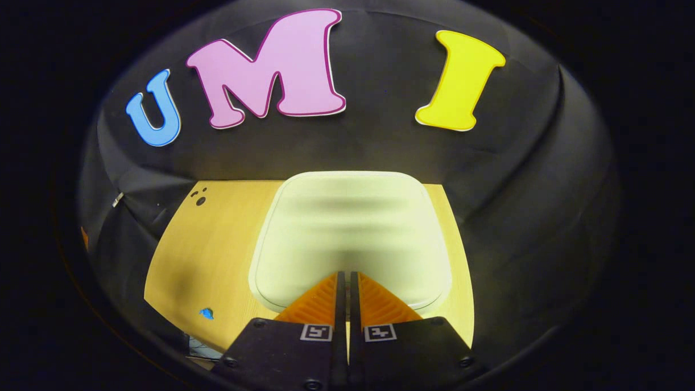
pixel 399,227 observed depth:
7.6 inches
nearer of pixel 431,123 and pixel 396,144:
pixel 431,123
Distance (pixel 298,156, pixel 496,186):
26.7 inches
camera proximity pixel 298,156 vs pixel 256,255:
pixel 256,255
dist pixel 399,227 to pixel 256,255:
6.3 inches
